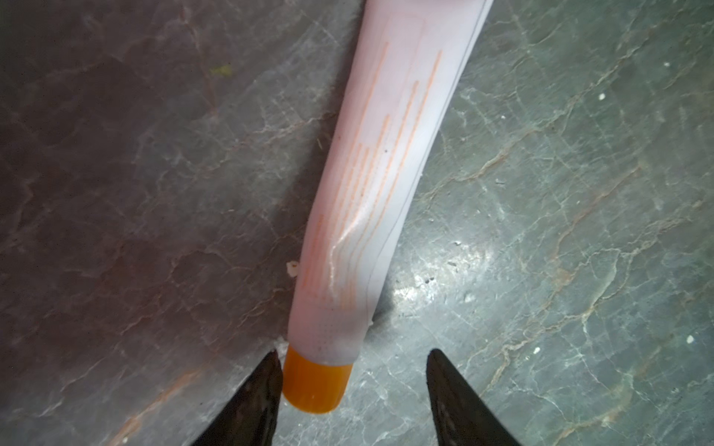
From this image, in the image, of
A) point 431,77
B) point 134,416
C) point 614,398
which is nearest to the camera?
point 431,77

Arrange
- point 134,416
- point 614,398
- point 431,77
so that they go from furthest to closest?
point 614,398
point 134,416
point 431,77

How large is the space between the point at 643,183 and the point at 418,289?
13.3 centimetres

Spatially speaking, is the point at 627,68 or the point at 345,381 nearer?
the point at 345,381

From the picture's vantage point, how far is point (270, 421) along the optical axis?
0.277 ft

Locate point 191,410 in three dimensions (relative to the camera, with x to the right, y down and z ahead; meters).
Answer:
(-0.076, 0.083, 0.117)

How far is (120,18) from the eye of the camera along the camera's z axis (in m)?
0.095

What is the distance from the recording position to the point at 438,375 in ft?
0.271

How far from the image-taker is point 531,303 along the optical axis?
0.436 feet

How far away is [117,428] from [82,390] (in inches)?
0.89

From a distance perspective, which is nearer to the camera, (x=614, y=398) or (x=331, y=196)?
(x=331, y=196)

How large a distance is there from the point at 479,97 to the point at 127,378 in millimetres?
200

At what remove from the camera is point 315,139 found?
0.110m

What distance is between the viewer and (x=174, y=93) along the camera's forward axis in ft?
0.330

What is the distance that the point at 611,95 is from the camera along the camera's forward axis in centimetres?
12.4

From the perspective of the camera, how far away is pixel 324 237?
9.8 centimetres

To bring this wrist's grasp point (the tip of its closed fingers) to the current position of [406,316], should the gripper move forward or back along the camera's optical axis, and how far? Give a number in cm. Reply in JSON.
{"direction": "forward", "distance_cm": 2.9}

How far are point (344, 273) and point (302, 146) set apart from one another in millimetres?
54

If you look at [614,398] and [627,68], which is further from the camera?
[614,398]

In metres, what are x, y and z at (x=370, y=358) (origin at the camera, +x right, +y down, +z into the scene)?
(0.008, 0.064, 0.125)

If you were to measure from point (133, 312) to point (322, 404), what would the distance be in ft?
0.294

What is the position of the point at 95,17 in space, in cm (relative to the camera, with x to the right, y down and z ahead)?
(-9.8, -7.2, 9.4)

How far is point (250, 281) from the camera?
0.113 meters

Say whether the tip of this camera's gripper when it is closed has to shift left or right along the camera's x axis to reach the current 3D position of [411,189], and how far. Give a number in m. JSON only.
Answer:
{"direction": "right", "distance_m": 0.024}

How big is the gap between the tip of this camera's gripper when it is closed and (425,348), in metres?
0.050

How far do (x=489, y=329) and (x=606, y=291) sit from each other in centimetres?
7.0

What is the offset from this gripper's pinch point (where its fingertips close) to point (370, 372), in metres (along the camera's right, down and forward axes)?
(0.008, 0.021, 0.031)
